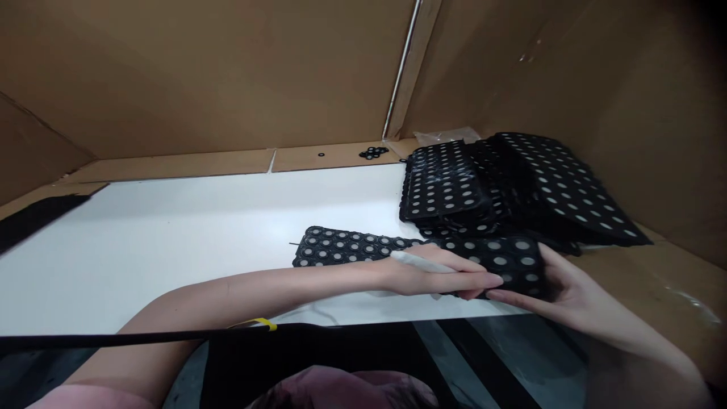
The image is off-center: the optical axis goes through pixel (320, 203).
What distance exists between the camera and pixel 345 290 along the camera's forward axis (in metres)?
0.18

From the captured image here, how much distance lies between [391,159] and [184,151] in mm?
595

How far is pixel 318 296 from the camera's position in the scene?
18.5 centimetres

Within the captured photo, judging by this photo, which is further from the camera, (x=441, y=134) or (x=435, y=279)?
(x=441, y=134)

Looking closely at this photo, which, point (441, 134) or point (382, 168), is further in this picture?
point (441, 134)

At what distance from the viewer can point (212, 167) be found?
49.2 cm

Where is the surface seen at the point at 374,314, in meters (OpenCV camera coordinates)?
(0.062, 0.169, 0.204)

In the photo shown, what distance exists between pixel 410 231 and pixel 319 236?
150 mm

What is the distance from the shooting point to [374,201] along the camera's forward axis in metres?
0.35

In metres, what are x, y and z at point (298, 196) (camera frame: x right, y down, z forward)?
(-0.045, -0.017, 0.363)

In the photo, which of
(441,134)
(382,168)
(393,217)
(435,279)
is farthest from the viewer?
(441,134)

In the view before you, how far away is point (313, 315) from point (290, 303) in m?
0.05

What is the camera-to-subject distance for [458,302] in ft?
0.69

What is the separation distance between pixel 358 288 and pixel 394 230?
15.4 cm

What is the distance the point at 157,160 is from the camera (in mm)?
504

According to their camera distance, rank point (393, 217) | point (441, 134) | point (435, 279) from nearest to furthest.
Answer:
point (435, 279) < point (393, 217) < point (441, 134)

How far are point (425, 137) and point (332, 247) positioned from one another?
531 millimetres

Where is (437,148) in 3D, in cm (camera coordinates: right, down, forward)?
(26.9, -16.5, 40.7)

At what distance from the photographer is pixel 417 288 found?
17.4cm

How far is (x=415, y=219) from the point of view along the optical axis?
11.50 inches

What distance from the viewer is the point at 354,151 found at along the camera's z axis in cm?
51.7

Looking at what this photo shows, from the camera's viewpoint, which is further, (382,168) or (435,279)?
(382,168)

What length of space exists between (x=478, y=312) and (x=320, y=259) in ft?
0.64
